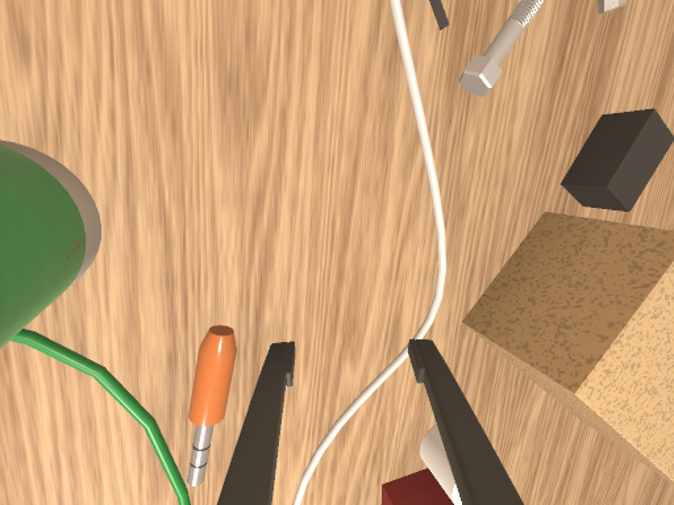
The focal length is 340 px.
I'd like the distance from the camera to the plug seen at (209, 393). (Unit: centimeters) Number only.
11.9
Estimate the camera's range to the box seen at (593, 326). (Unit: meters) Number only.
0.123
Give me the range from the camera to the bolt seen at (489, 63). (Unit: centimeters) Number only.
12.5
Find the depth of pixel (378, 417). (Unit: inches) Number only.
6.5
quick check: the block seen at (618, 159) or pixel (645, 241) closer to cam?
pixel (645, 241)
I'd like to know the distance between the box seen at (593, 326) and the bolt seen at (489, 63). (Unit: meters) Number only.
0.104
